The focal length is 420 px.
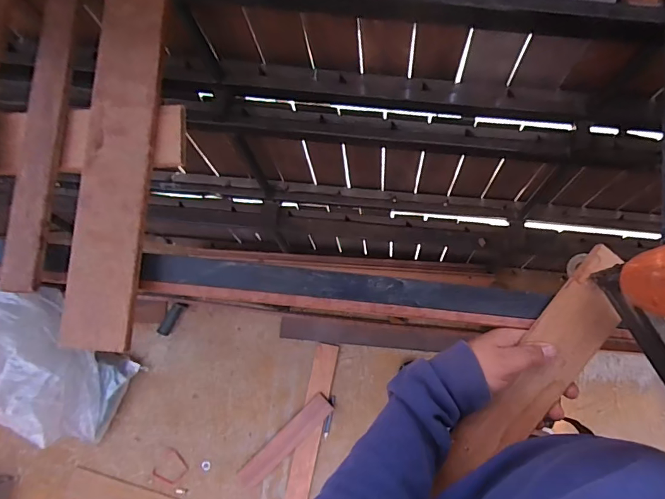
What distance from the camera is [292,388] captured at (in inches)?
47.70

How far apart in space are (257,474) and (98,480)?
0.432 m

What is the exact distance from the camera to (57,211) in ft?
1.552

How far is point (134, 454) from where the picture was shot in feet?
3.922

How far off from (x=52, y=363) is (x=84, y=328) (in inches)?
31.94

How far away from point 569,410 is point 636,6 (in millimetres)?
1025

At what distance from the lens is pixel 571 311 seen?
39.4 centimetres

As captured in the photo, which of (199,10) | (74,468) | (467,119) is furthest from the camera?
(74,468)

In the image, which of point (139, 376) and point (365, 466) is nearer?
point (365, 466)

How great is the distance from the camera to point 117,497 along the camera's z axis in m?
1.184

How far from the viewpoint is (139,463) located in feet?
3.905

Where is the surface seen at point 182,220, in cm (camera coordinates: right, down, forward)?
(-40.0, -7.2, 123.3)

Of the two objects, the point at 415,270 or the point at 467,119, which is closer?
the point at 467,119

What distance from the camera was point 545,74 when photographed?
2.139ft

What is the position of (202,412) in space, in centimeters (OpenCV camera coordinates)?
(-36.2, 47.0, 121.6)

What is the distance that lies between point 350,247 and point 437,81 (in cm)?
63.8

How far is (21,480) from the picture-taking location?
121.8cm

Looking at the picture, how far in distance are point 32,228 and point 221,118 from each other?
0.394 m

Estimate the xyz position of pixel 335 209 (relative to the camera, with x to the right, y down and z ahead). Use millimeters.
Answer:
(14, -93, 1044)

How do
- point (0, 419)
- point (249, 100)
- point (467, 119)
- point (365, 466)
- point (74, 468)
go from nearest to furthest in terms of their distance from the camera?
point (365, 466)
point (467, 119)
point (249, 100)
point (0, 419)
point (74, 468)

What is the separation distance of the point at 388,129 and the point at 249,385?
0.853m

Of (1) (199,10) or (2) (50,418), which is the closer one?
(1) (199,10)

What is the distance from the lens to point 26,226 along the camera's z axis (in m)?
0.465
